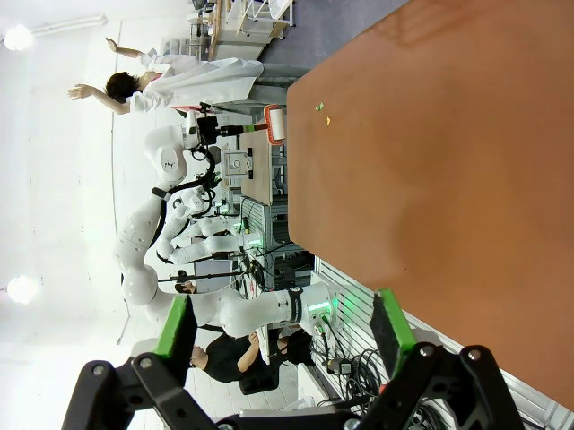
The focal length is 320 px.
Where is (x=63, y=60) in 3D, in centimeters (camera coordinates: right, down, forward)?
(-270.3, -194.0, 289.5)

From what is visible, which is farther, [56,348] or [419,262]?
[56,348]

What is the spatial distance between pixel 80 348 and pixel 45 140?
2.453 metres

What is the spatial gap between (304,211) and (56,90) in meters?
3.651

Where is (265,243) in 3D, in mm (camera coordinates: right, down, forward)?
(-145, 147, 2170)

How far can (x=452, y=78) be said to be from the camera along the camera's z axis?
1.440 feet

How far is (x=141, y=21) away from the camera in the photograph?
3.129 m

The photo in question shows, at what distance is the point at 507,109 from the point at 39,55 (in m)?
4.562

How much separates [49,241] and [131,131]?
1.680 m

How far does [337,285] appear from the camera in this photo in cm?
107.2

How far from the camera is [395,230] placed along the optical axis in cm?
63.4

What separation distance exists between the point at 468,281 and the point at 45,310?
454.5cm

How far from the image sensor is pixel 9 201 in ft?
9.594

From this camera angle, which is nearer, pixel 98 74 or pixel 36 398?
pixel 36 398

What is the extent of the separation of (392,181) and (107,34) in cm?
400.5

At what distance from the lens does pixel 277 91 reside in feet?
5.895

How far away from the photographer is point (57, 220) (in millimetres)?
3186

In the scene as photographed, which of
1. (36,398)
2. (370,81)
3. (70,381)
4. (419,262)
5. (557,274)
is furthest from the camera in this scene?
(70,381)

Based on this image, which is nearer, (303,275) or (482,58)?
(482,58)

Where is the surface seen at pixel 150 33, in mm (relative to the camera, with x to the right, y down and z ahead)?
(-1648, -2255, 3198)

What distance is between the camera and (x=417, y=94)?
0.528 metres

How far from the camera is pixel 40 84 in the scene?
2852mm

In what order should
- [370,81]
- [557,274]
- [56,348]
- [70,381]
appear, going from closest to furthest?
[557,274] < [370,81] < [70,381] < [56,348]
